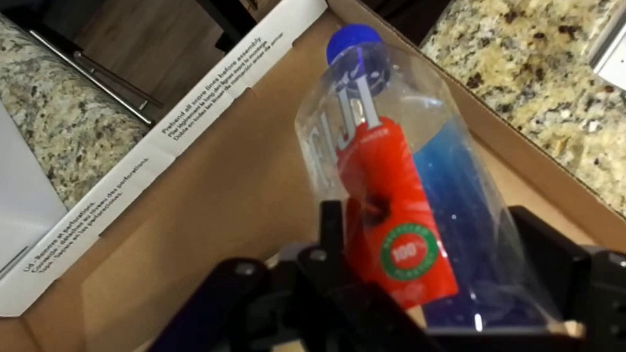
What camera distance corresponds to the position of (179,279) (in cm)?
32.0

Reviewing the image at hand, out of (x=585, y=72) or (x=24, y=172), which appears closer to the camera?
(x=585, y=72)

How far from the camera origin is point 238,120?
33.6cm

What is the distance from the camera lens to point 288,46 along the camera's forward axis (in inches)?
13.18

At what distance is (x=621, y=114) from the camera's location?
27.4cm

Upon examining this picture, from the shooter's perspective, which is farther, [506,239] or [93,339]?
[93,339]

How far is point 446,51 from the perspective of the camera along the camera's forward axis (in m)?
0.313

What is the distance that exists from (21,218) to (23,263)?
0.031 m

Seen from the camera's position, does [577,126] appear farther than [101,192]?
No

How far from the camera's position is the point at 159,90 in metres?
1.476

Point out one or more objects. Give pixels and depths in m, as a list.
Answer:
- shallow cardboard tray (186, 166): 0.339 m

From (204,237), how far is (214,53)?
4.002ft

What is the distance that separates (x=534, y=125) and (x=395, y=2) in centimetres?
113.5

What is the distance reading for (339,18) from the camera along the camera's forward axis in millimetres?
332

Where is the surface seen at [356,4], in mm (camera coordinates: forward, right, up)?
(297, 28, 109)

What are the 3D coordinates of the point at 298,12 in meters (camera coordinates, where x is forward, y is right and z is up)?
(0.319, -0.010, 0.111)

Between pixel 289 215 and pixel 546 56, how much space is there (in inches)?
7.71

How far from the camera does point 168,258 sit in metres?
0.326
